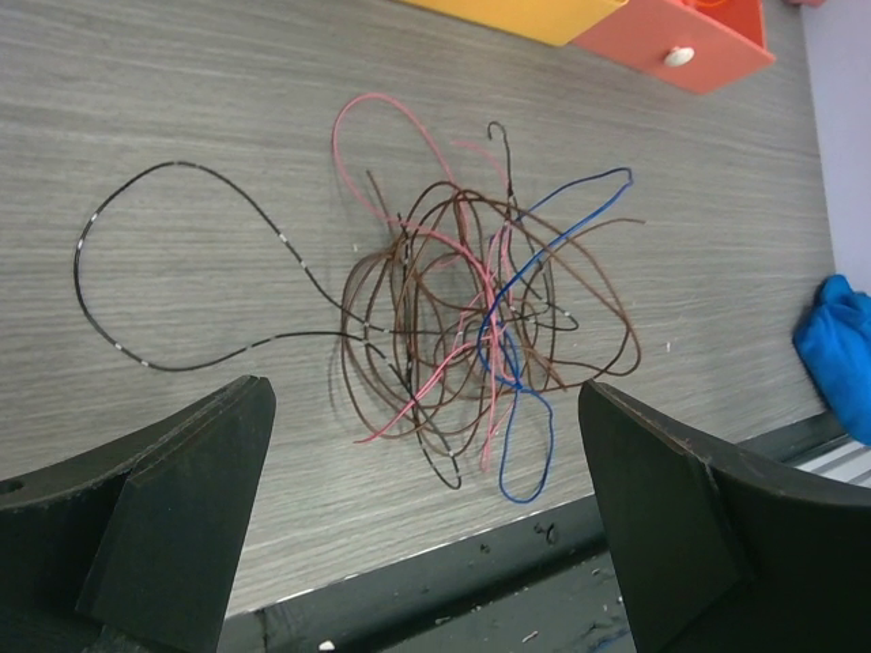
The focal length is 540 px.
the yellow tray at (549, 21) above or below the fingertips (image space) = above
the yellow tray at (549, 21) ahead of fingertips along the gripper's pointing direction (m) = 0.310
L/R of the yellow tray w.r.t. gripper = right
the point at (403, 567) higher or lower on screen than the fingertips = lower
